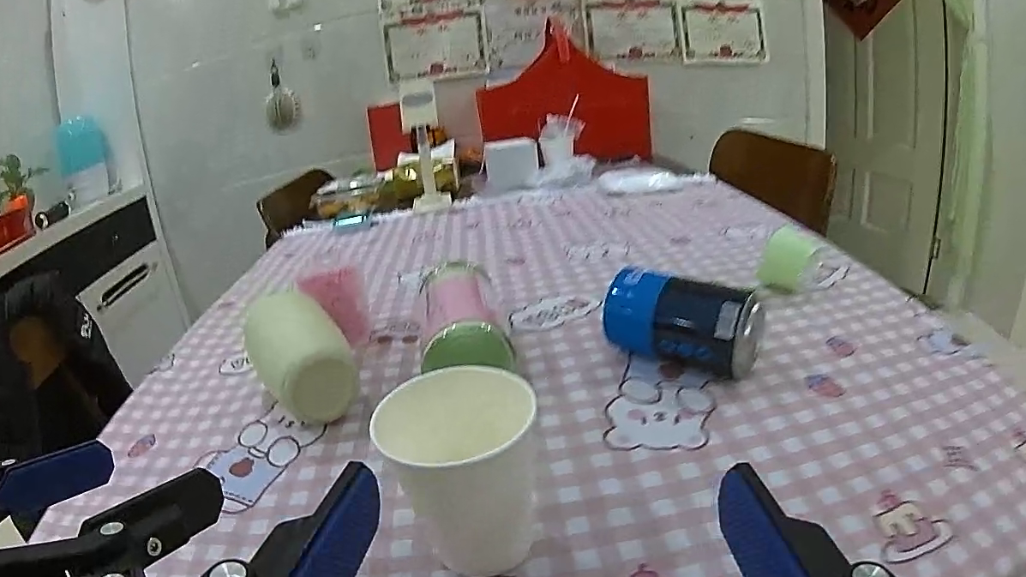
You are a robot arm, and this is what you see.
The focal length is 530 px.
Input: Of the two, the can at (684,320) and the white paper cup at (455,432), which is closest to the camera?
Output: the white paper cup
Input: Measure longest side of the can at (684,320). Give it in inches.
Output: roughly 4.7 in
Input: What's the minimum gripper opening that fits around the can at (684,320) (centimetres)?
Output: roughly 5.9 cm
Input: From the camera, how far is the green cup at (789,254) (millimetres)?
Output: roughly 467 mm
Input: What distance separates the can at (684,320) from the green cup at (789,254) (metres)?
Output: roughly 0.186 m
